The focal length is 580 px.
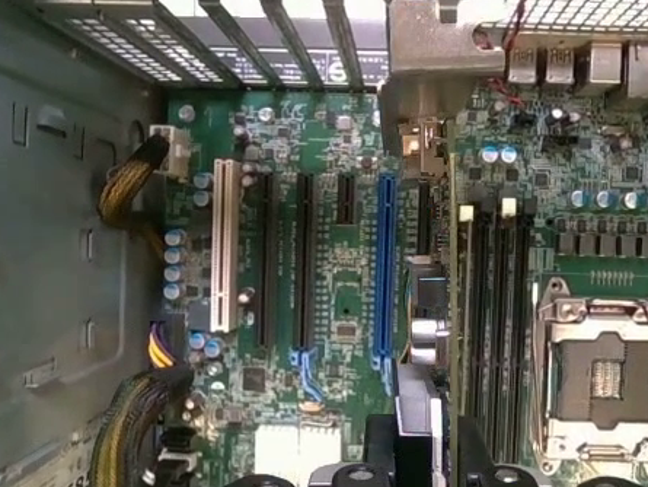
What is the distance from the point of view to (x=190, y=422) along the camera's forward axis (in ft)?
1.003

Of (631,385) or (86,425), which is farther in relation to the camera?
(631,385)

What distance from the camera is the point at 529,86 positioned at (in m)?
0.274

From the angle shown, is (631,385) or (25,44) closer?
(25,44)

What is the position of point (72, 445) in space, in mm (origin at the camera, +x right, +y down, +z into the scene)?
(-103, 83, 244)

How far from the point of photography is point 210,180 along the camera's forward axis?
0.297 metres

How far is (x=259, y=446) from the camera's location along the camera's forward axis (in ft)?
0.983

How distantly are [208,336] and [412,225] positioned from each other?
4.66 inches

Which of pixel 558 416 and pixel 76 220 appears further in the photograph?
pixel 558 416

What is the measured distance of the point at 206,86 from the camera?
299mm

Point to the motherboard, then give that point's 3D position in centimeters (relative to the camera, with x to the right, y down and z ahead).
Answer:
(338, 280), at (0.8, 1.9, 29.5)

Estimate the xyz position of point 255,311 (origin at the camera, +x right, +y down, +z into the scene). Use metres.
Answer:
(-0.034, 0.035, 0.297)

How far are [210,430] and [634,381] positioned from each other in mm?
220

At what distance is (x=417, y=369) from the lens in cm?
16.3

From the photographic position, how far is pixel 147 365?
0.299 metres

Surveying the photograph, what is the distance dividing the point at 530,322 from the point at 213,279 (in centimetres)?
16.0

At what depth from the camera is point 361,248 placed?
29.3 cm

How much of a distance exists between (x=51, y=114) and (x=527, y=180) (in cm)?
21.2
